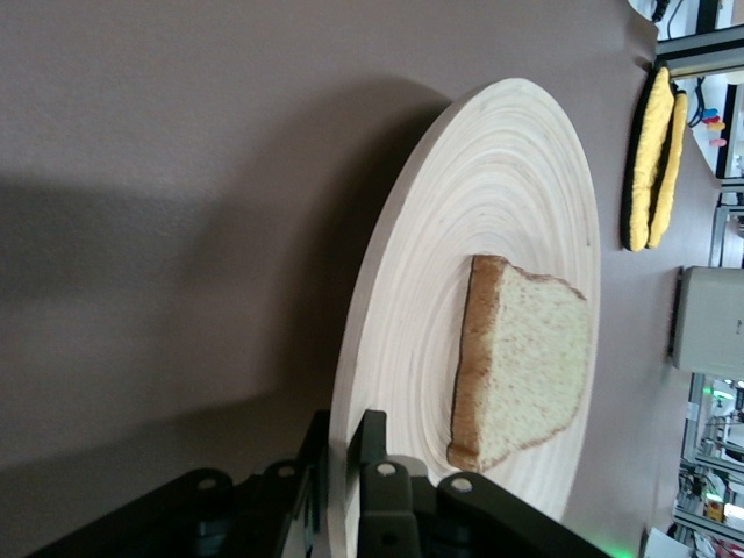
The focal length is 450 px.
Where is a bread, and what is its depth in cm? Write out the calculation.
Pixel: (526, 340)
Edge pixels: (511, 452), (534, 274)
Apparent size = √((534 - 511)² + (452 - 274)²) = 179 px
Actual size ≈ 10.5 cm
Distance from the camera = focal length · actual size / apparent size = 450 · 10.5 / 179 = 26.4 cm
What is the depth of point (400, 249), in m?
0.174
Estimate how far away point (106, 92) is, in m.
0.122
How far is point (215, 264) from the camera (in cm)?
15.2
